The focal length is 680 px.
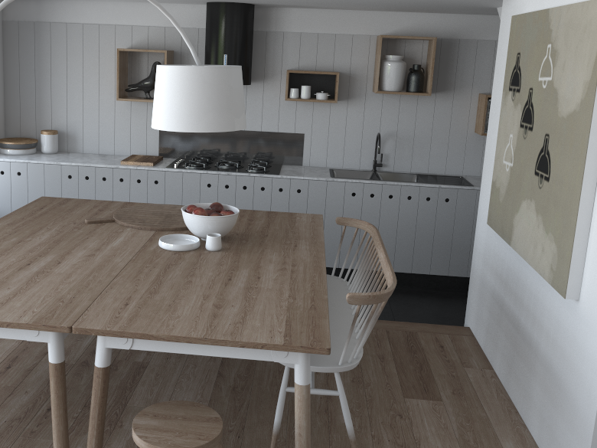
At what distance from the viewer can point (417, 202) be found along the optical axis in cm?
571

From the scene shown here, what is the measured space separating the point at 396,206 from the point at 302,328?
130 inches

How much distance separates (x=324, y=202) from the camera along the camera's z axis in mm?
5723

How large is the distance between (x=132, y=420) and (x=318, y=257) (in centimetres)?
120

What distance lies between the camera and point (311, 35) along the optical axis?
19.5 ft

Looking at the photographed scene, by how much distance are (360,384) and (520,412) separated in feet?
2.68

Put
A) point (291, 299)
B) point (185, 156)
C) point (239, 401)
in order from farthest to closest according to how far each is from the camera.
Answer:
point (185, 156), point (239, 401), point (291, 299)

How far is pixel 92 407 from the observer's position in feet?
8.34

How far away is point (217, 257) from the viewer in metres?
3.34

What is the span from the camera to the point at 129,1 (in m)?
5.81

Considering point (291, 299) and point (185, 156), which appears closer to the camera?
point (291, 299)

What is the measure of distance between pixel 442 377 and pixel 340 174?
101 inches

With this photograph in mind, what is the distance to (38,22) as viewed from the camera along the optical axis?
5.95 m

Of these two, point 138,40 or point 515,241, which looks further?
point 138,40

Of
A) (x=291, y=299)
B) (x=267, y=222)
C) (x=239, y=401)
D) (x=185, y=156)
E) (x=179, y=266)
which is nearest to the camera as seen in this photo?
(x=291, y=299)

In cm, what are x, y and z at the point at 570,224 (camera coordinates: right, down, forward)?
(113, 0, 292)

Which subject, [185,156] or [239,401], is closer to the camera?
[239,401]

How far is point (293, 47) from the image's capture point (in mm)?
5970

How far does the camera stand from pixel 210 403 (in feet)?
11.3

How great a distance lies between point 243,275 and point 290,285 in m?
0.23

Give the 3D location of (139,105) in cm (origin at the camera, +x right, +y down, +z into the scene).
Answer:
(-147, -110, 612)

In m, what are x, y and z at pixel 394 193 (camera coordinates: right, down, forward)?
(0.79, -0.26, 5.69)

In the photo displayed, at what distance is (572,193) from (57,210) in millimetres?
2839
